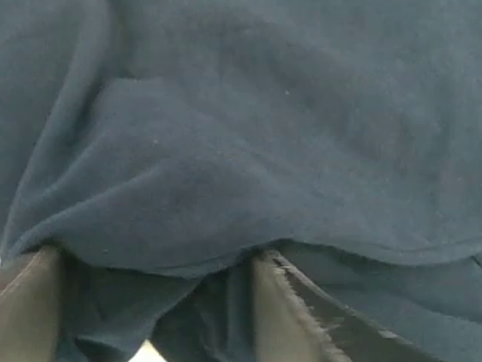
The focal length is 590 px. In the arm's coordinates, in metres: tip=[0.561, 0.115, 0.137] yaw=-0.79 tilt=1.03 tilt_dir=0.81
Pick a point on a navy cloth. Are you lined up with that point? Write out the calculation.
Navy cloth: pixel (181, 96)
Spot straight below the gripper: (154, 261)
Gap right in the image ≈ 0.006 m
Gap up in the image ≈ 0.052 m
Image right, in the arm's axes = (cos(yaw), sin(yaw)) = (cos(-0.79), sin(-0.79)) = (0.704, -0.710)
Image up, in the arm's axes = (-sin(yaw), cos(yaw)) = (0.710, 0.704)
Move = gap right × image right + gap up × image up = 0.006 × (0.704, -0.710) + 0.052 × (0.710, 0.704) = (0.041, 0.032) m
New position = tip + move = (0.561, 0.115) + (0.041, 0.032) = (0.602, 0.147) m
Length of the move = √(0.041² + 0.032²) = 0.052 m
Lined up (within 0.02 m)? 0.052 ≥ 0.02, so no
